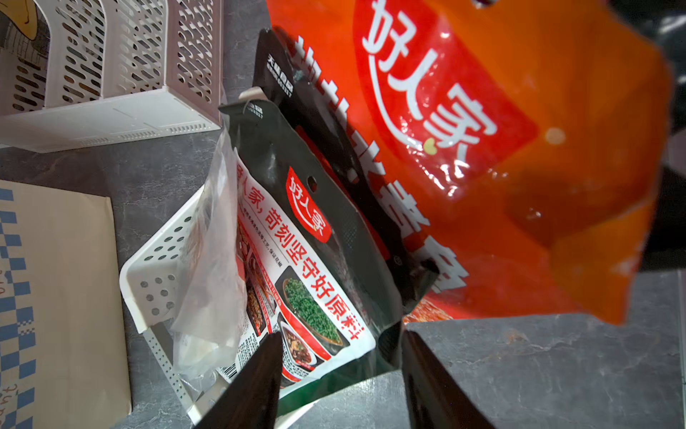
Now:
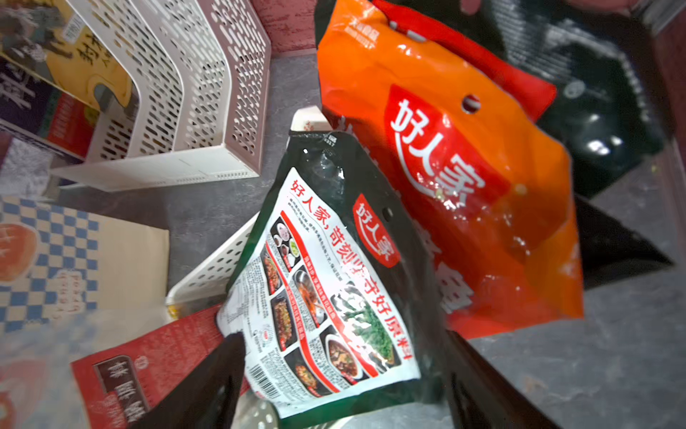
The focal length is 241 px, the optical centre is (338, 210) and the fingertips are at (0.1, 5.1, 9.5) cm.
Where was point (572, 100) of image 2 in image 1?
out of view
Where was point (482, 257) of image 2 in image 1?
[484, 233]
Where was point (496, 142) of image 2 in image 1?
[524, 57]
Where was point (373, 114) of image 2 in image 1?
[339, 29]
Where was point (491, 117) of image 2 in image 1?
[522, 9]
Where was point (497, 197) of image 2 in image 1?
[512, 150]
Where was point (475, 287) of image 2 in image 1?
[471, 268]
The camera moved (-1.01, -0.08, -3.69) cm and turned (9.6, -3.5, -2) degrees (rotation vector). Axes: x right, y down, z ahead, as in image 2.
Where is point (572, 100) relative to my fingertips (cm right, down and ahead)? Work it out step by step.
Same point in image 1: out of view, so can't triangulate
Estimated depth ≈ 11.8 cm
Right of the camera ≈ 11.5 cm
Down from the camera ≈ -5.0 cm
From the fingertips = (right, down, depth) − fingertips = (11.5, -5.0, 11.8) − (0.1, 5.1, 9.5) = (11.4, -10.1, 2.3) cm
If I closed now, would that point be between the fingertips? no
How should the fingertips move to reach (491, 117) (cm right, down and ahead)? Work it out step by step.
Same point in image 1: (522, 9)
Lens distortion: small
Without the rotation = (522, 9) rotated by (-9.6, 3.5, 2) degrees = (529, 68)
Shift in y = 68 − 117 = -49 px
Pixels from centre = 68 − 210 = -142 px
Depth = (focal length × move down − pixels from centre × move ahead) ÷ shift = (241 × (-0.08) − (-142) × (-3.69)) ÷ (-49) = (-19.28 − 523.98) ÷ (-49) = -543.26 ÷ (-49) = 11.1 cm
Right of the camera ≈ 7.1 cm
Down from the camera ≈ -4.0 cm
From the fingertips = (right, down, depth) − fingertips = (7.1, -4.0, 11.1) − (0.1, 5.1, 9.5) = (7.0, -9.1, 1.6) cm
If I closed now, would that point be between the fingertips? no
